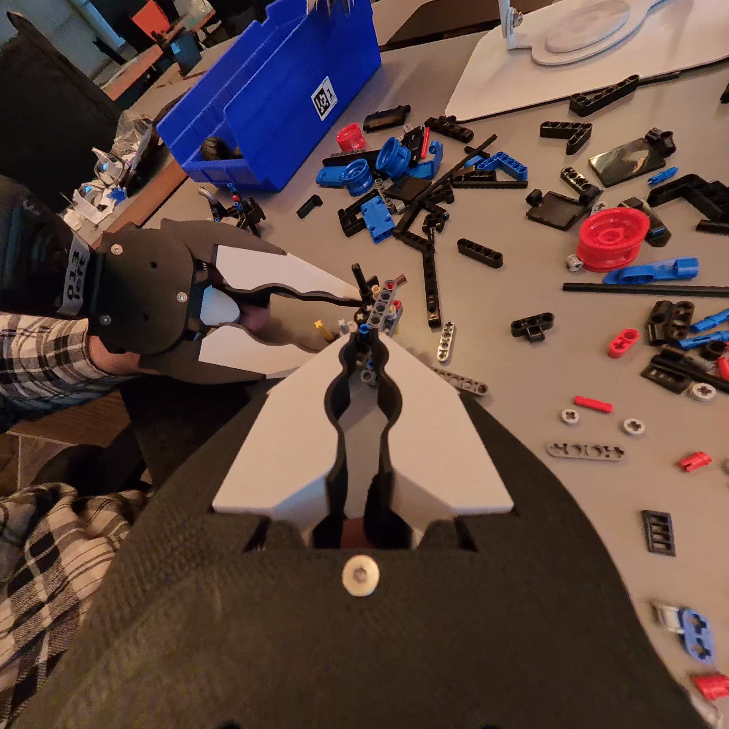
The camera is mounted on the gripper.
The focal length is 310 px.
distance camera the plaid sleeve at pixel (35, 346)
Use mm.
255 mm.
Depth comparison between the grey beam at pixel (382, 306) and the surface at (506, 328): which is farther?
Probably the surface at (506, 328).
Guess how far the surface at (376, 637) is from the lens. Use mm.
Maybe 43 mm.
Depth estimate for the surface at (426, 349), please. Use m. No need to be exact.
Its depth is about 0.21 m.
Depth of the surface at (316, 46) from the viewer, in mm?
372 mm or so.
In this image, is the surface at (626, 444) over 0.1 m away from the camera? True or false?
true
